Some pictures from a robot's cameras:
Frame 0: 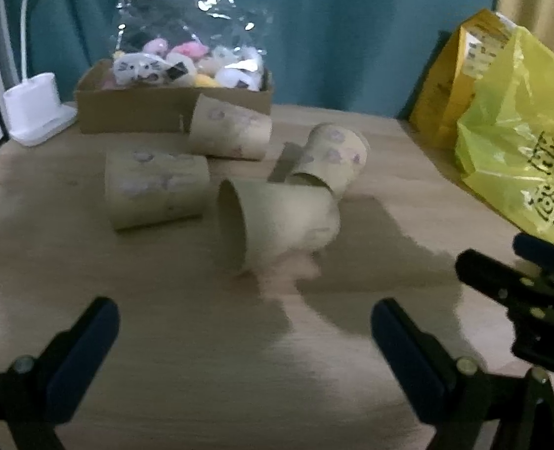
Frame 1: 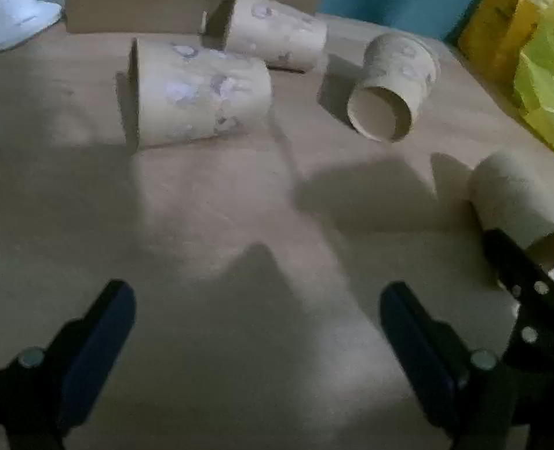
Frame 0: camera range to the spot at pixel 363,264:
262 millimeters
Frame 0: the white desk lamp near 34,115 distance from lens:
313 millimeters
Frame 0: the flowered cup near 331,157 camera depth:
270 millimeters
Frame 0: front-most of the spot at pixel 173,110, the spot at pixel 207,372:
The spot at pixel 207,372
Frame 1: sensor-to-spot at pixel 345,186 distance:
237 millimeters
